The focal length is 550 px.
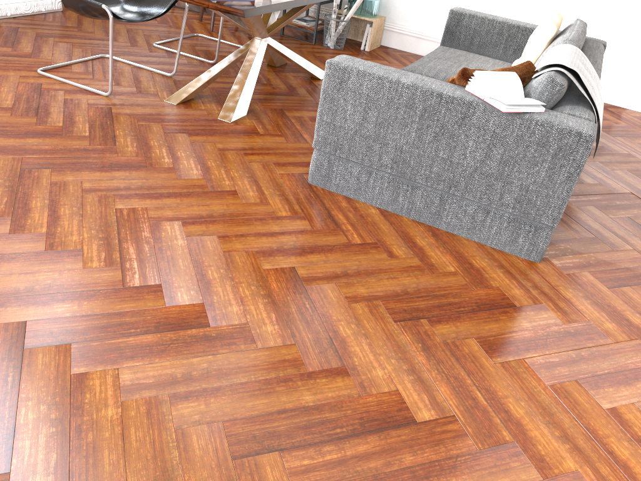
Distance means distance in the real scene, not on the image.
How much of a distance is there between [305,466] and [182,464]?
33 cm

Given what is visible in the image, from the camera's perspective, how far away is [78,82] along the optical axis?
3.69 metres

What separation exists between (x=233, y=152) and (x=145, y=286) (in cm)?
130

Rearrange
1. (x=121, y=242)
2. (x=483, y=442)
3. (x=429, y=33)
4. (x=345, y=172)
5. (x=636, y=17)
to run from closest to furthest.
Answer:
(x=483, y=442) → (x=121, y=242) → (x=345, y=172) → (x=636, y=17) → (x=429, y=33)

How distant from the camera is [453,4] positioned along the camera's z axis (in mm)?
5513

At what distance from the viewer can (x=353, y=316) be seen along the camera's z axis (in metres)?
2.08

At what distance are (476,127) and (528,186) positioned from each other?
35 cm

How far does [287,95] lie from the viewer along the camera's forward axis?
4102 mm

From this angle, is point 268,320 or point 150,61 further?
point 150,61

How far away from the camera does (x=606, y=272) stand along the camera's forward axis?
2.63m

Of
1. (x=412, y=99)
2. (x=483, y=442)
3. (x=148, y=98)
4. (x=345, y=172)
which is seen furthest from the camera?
(x=148, y=98)

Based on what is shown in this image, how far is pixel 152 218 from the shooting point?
2.44 m

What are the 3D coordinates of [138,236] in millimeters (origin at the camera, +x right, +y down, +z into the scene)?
(-760, -67, 2311)

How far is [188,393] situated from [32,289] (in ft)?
2.41

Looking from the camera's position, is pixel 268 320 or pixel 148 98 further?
pixel 148 98

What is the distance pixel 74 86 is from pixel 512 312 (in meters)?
3.06

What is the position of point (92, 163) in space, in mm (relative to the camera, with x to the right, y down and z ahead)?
(-1142, -449, 2785)

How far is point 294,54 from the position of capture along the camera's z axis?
4.27 m

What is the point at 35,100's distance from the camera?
334 cm

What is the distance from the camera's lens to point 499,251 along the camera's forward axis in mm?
2648

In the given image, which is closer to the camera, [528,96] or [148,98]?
[528,96]

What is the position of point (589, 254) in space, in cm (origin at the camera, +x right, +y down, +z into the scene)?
(133, 1, 275)

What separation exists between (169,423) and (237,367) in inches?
11.4
